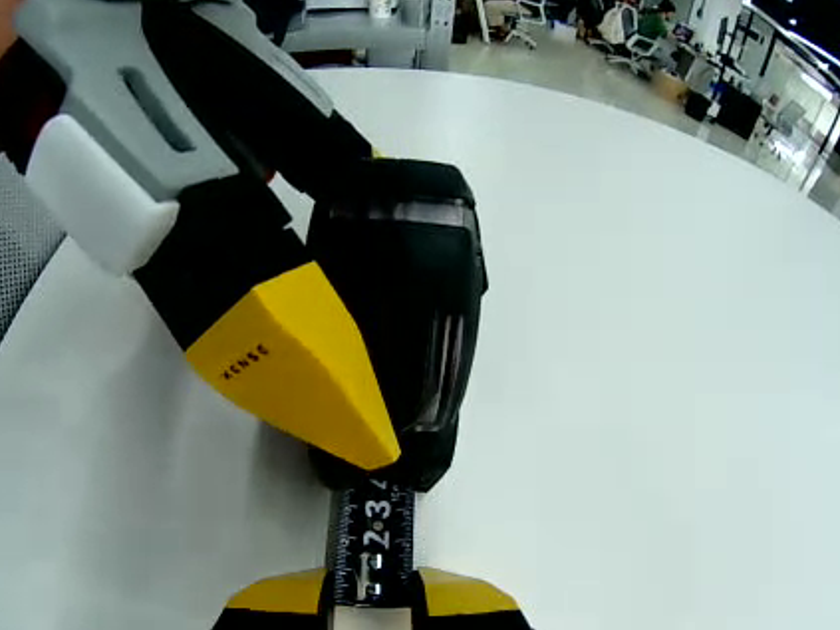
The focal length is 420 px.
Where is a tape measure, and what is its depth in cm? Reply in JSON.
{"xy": [374, 511], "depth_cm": 11.7}
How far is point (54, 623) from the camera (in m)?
0.107
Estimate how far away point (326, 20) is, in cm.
76.4
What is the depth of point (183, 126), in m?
0.067
